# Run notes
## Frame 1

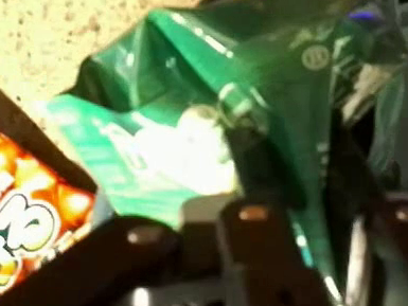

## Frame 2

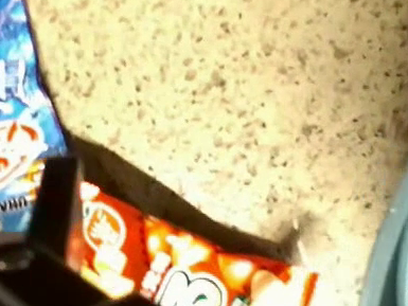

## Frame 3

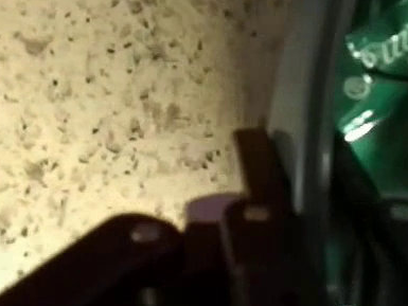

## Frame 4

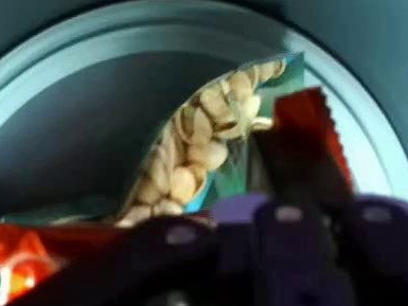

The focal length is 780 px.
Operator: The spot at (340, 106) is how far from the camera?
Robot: approximately 332mm
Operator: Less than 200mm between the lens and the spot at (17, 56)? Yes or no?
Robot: no
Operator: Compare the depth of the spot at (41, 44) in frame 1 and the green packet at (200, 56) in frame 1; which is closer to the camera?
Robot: the green packet at (200, 56) in frame 1
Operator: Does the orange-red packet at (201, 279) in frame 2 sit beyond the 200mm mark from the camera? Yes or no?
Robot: yes
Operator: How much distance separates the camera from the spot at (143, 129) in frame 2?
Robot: approximately 368mm
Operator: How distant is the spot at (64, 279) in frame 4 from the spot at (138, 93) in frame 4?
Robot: approximately 201mm
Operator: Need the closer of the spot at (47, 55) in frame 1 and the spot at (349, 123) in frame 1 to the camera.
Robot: the spot at (349, 123) in frame 1
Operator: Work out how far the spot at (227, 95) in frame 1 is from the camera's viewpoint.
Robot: approximately 163mm
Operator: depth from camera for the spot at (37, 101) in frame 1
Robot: approximately 385mm
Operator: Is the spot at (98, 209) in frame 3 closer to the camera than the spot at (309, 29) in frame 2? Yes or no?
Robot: yes
